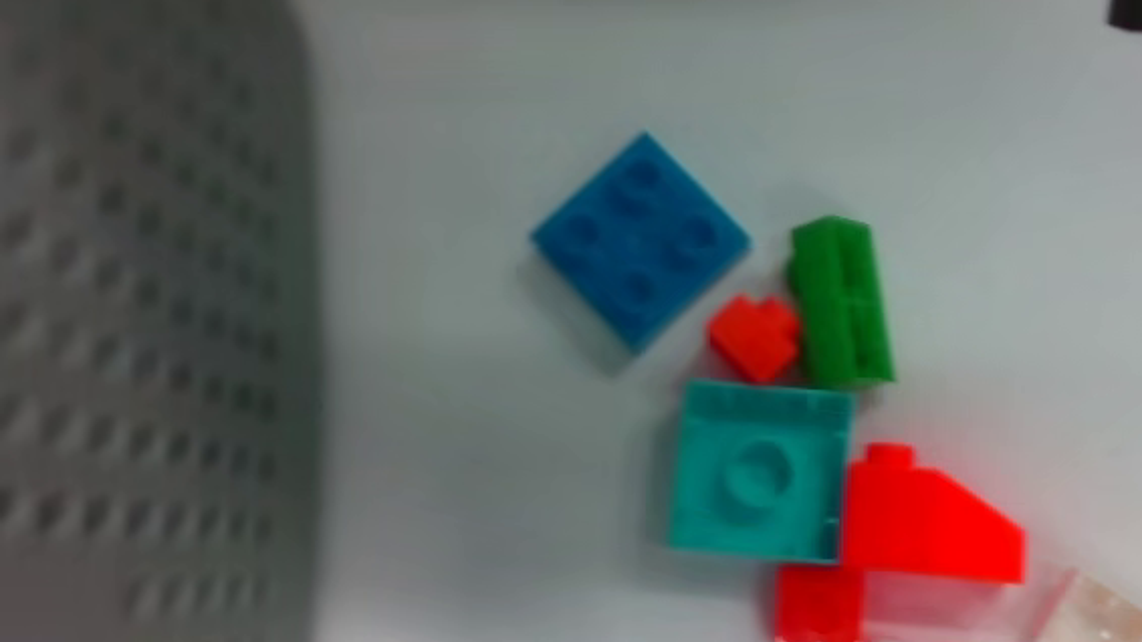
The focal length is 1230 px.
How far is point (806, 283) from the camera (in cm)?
22.6
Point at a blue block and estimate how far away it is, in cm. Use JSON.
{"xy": [642, 239], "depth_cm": 23.3}
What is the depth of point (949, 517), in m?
0.21
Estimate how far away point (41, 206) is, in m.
0.14
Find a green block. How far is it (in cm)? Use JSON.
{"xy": [836, 265], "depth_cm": 22.3}
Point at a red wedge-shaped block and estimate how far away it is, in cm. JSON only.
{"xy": [912, 521], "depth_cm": 21.5}
